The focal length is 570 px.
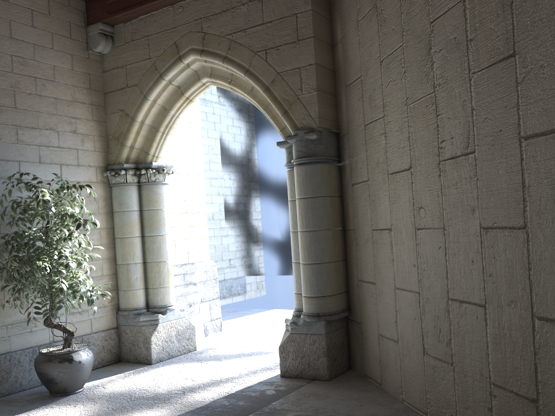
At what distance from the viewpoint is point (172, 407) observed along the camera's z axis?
11.6 feet

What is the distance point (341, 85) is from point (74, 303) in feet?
8.41

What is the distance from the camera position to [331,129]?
4132 millimetres

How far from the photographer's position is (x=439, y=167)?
2803 mm

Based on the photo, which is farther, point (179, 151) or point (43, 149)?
point (179, 151)

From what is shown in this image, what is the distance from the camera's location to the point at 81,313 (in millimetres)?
4730

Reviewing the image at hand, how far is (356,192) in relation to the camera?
12.9ft

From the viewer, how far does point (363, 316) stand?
391cm

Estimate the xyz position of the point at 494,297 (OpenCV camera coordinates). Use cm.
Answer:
(92, 38, 239)

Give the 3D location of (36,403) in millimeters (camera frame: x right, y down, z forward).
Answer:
(-1641, 1332, 3857)

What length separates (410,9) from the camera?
3031mm

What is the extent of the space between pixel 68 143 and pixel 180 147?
4.49 ft

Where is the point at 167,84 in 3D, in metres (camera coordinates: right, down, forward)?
(-0.92, -1.03, 4.82)

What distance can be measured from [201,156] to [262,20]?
2.25 metres

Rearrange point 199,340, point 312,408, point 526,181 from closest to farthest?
point 526,181, point 312,408, point 199,340

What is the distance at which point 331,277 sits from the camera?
157 inches

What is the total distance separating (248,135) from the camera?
6.59 meters

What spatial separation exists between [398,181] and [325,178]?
82 centimetres

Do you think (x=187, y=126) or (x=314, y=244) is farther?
(x=187, y=126)

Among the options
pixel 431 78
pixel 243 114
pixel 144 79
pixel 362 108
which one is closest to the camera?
pixel 431 78

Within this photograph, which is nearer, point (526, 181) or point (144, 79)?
point (526, 181)

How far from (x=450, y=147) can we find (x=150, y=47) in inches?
119

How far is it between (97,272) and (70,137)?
1.15 m
